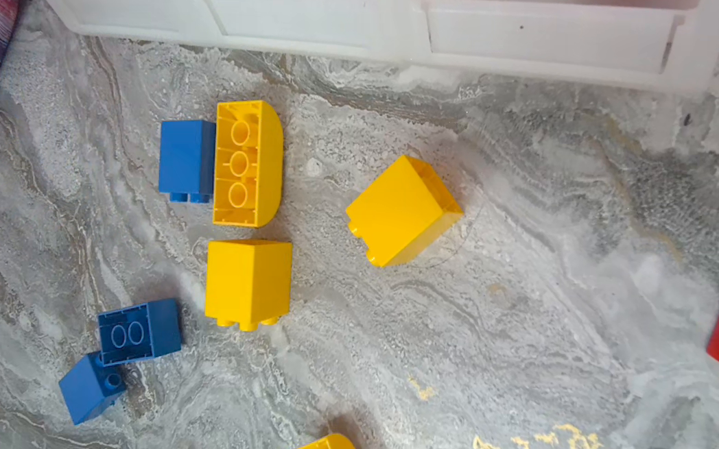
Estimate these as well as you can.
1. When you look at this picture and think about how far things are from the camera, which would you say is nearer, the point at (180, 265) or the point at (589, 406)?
point at (589, 406)
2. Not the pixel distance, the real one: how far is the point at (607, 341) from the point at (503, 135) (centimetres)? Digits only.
10
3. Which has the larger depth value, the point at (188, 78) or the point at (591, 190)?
point at (188, 78)
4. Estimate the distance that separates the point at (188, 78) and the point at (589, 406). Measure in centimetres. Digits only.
29
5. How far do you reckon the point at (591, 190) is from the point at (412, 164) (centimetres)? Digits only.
8
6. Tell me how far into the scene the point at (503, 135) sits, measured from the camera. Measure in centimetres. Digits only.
22
